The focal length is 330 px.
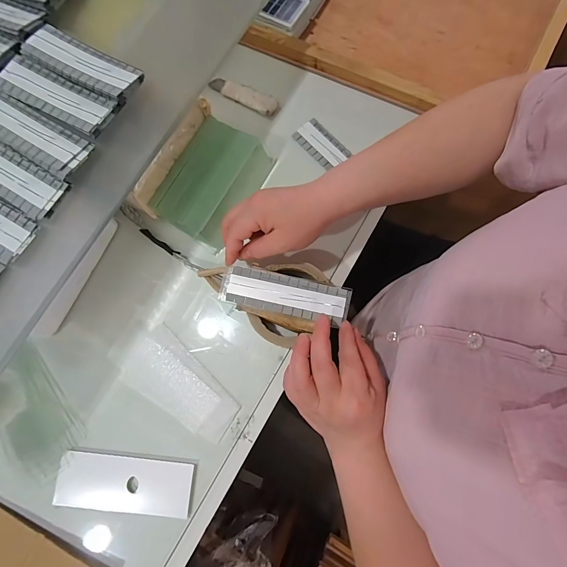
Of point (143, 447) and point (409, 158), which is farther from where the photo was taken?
point (143, 447)

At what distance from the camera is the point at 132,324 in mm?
400

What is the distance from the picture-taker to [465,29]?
0.445 metres

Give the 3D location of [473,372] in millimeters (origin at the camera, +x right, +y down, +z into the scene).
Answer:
(143, 67, 246)

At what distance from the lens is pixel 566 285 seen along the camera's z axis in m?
0.210

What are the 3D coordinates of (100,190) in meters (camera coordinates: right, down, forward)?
(-0.178, -0.090, 0.316)

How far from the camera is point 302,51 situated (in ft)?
1.453

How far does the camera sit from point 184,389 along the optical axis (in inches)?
14.67

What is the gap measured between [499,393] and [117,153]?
15.19 inches

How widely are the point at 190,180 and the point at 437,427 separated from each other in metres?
0.363

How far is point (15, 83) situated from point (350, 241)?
1.289 ft

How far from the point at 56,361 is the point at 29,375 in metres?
0.034

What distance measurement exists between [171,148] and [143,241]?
119mm

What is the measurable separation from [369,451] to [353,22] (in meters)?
0.551

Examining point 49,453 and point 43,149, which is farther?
point 49,453

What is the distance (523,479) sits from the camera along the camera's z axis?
0.192 metres

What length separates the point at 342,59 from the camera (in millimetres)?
440

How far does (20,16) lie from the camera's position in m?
0.352

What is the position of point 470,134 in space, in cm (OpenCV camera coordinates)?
(16.4, -13.1, 28.6)

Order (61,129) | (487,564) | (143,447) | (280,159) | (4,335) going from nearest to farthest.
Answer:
(487,564) < (4,335) < (61,129) < (143,447) < (280,159)

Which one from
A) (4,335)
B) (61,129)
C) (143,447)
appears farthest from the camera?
(143,447)

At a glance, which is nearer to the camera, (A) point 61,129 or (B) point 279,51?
(A) point 61,129

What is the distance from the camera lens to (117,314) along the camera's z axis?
0.403 m
